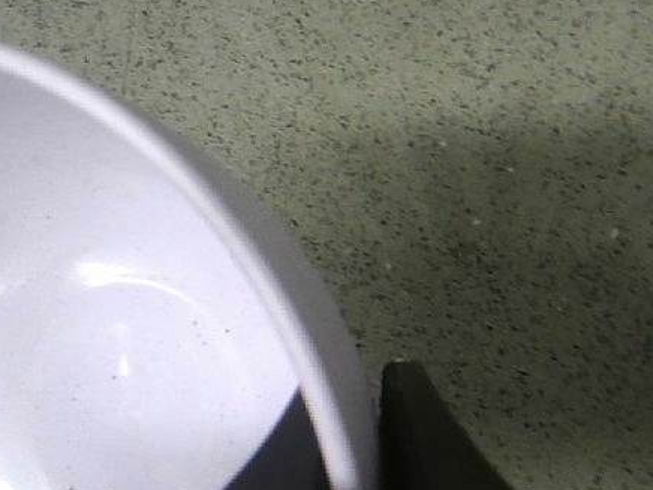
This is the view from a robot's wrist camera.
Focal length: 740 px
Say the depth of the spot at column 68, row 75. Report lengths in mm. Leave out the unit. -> 101
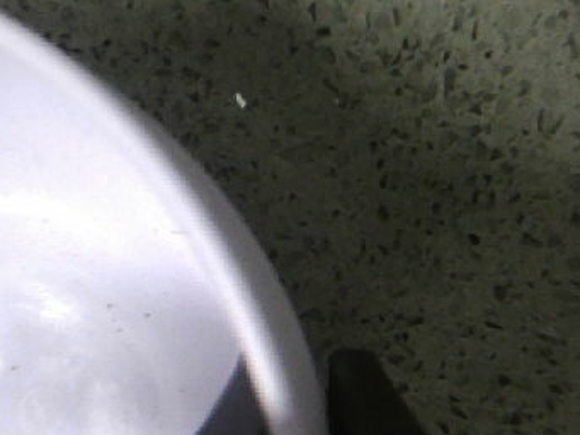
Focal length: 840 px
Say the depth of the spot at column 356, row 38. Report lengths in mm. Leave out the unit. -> 148
